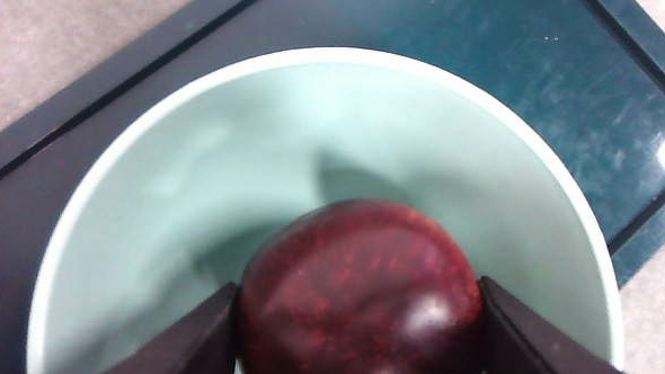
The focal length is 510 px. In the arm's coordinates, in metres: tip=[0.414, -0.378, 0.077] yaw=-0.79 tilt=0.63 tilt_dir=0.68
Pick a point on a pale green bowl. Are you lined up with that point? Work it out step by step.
Pale green bowl: pixel (160, 194)
Spot straight below the gripper: (365, 294)
Offset right in the image ≈ -0.052 m
Offset up in the image ≈ 0.025 m
Image right, in the arm's axes = (cos(yaw), sin(yaw)) = (cos(-0.79), sin(-0.79)) = (0.704, -0.710)
Image up, in the arm's axes = (-sin(yaw), cos(yaw)) = (0.710, 0.704)
Move = offset right × image right + offset up × image up = -0.052 × (0.704, -0.710) + 0.025 × (0.710, 0.704) = (-0.019, 0.055) m
New position = tip + move = (0.414, -0.378) + (-0.019, 0.055) = (0.395, -0.323) m
Distance to move = √((-0.019)² + 0.055²) = 0.058 m
Lined up (within 0.02 m)? 0.058 ≥ 0.02, so no
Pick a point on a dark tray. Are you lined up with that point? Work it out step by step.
Dark tray: pixel (532, 26)
Spot straight below the gripper: (365, 294)
Offset right in the image ≈ 0.064 m
Offset up in the image ≈ 0.096 m
Image right, in the arm's axes = (cos(yaw), sin(yaw)) = (cos(-0.79), sin(-0.79)) = (0.704, -0.710)
Image up, in the arm's axes = (-sin(yaw), cos(yaw)) = (0.710, 0.704)
Move = offset right × image right + offset up × image up = 0.064 × (0.704, -0.710) + 0.096 × (0.710, 0.704) = (0.113, 0.022) m
New position = tip + move = (0.414, -0.378) + (0.113, 0.022) = (0.527, -0.356) m
Distance to move = √(0.113² + 0.022²) = 0.115 m
Lined up (within 0.02 m)? 0.115 ≥ 0.02, so no
